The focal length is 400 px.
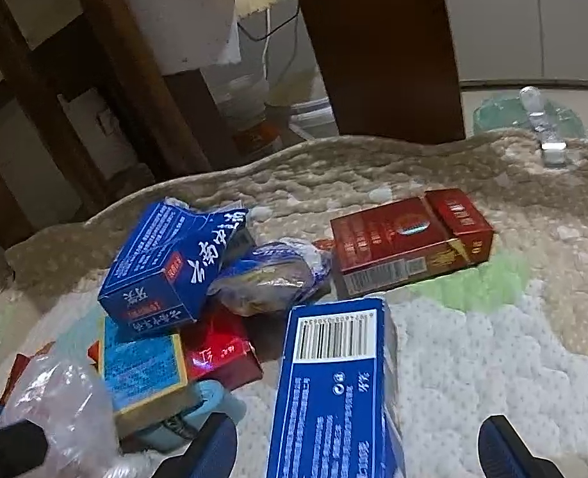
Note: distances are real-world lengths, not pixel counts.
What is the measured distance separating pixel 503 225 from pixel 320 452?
0.620 ft

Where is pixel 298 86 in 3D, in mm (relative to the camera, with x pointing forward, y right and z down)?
(972, -1, -396)

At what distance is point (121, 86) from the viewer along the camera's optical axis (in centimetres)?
27.6

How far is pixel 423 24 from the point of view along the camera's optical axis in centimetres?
22.0

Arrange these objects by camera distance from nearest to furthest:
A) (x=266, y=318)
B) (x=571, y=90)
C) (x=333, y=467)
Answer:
(x=333, y=467) < (x=266, y=318) < (x=571, y=90)

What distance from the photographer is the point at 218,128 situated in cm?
37.5

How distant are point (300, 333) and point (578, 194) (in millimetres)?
219

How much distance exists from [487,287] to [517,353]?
1.82 inches

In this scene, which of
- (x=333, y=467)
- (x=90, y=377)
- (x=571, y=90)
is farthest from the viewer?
(x=571, y=90)

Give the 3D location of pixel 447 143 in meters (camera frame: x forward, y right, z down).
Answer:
(0.269, 0.109, -0.074)

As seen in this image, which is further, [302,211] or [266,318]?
[302,211]

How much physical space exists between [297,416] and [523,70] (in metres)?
1.542

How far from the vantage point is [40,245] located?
0.394 meters

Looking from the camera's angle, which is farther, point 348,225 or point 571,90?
point 571,90

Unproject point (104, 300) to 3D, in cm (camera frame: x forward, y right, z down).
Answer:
(18.9, -10.0, 2.8)

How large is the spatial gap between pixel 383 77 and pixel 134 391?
0.800 ft

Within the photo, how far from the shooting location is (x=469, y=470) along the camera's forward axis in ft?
0.430

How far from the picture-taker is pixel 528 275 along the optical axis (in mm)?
193

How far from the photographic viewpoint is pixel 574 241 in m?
0.199

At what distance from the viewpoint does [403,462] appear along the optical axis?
140 millimetres

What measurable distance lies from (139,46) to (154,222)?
141 millimetres

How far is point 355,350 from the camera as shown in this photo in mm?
160

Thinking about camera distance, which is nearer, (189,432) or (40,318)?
(189,432)
